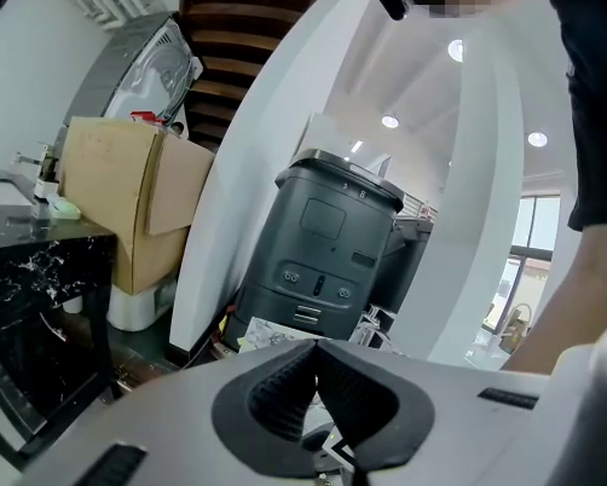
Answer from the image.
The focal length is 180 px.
Please give distance of pixel <165, 351> from pixel <447, 226>. Measure in meters. Just the number. -> 1.254
What distance is the big grey bin at <325, 254> from the camera at, in meters? Just the number. If it isn't there, say absent. -> 0.697
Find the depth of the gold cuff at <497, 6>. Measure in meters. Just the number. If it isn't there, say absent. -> absent
